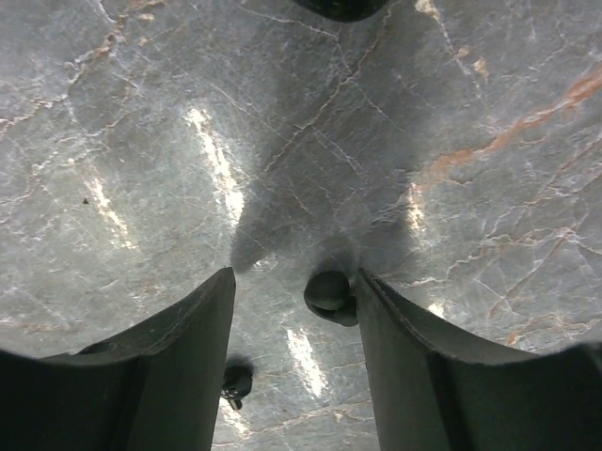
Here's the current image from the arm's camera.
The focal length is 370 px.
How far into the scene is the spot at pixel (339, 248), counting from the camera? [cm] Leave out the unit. 14.7
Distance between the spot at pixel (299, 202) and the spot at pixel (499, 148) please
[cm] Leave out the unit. 7.1
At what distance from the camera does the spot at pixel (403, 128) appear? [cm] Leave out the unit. 12.3
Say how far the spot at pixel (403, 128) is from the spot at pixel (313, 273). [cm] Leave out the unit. 6.7
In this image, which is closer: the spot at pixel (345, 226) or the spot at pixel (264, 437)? spot at pixel (345, 226)
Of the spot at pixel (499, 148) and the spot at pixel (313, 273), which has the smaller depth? spot at pixel (499, 148)
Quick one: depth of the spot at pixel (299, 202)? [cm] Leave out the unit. 13.9
